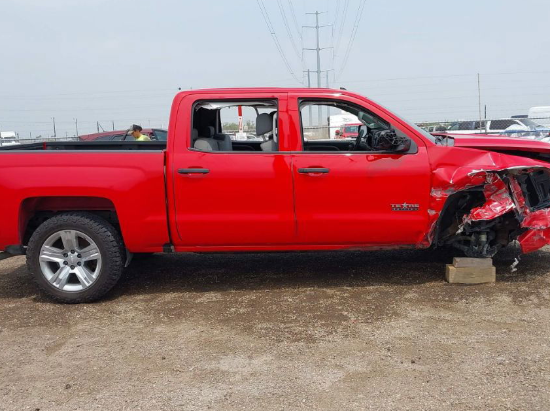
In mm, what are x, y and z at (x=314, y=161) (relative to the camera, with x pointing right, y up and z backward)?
(369, 405, -4825)

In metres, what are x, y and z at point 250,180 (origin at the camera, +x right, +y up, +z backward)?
(-0.22, 0.23, -4.80)

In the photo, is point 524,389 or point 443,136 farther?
point 443,136

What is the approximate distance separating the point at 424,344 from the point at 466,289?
1.34 meters

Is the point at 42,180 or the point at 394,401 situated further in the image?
the point at 42,180

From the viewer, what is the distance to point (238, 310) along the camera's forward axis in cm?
468

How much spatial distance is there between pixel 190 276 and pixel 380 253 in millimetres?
2293

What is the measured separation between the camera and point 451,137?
534 centimetres

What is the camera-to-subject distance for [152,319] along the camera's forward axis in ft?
15.0

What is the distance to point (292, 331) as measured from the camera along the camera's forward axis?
4.16 metres

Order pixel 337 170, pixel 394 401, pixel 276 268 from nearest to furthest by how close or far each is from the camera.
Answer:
pixel 394 401
pixel 337 170
pixel 276 268

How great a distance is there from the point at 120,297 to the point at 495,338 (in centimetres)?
340

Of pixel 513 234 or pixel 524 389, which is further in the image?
pixel 513 234

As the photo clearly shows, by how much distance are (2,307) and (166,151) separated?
2.13 meters

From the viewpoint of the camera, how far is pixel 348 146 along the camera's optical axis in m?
5.94

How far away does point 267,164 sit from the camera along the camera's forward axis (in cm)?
483

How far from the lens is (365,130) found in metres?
5.67

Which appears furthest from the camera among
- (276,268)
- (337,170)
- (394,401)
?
(276,268)

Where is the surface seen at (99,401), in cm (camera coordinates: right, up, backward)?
(-107, -119, -326)

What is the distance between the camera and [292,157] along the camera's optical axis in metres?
4.86

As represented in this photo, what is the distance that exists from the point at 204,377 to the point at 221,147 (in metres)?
2.59

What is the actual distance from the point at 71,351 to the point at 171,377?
3.17 feet

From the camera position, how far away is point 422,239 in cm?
491
